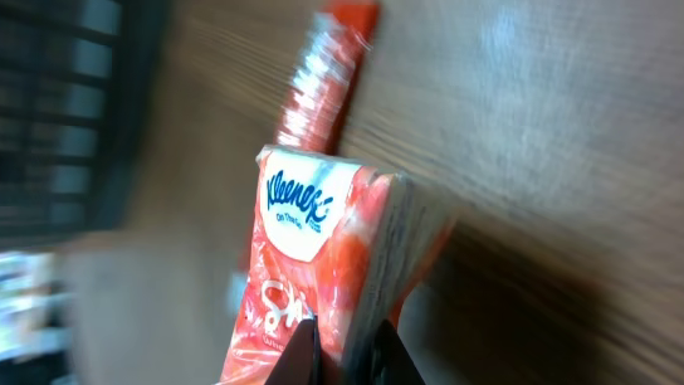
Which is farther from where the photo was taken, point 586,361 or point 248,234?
point 248,234

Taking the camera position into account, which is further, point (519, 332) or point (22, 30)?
point (22, 30)

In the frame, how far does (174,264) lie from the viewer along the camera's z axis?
0.28 meters

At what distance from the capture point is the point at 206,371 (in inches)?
9.02

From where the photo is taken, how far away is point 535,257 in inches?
3.97

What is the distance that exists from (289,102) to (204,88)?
109 millimetres

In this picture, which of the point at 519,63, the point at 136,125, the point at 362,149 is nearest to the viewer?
the point at 519,63

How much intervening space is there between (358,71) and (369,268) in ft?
0.31

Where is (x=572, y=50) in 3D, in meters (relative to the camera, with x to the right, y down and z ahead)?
(0.056, -0.035, 0.098)

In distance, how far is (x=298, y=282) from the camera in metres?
0.10

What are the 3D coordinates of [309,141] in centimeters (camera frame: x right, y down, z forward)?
(-1.3, -2.1, 16.5)

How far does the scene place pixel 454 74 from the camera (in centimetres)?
12.2

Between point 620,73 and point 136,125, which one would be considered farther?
point 136,125

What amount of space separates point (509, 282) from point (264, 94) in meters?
0.15

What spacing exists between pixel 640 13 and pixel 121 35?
0.36 meters

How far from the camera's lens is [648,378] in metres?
0.08

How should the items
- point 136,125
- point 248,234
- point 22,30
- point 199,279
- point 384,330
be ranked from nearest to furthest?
point 384,330 → point 248,234 → point 199,279 → point 22,30 → point 136,125

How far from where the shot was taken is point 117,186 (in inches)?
15.38

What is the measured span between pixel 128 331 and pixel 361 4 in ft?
1.06

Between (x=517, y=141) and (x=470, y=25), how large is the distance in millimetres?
39

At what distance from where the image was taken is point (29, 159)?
33.5 centimetres

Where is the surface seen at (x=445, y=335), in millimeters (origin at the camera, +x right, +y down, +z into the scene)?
(30, 41, 118)

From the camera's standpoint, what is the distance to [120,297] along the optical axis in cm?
36.8
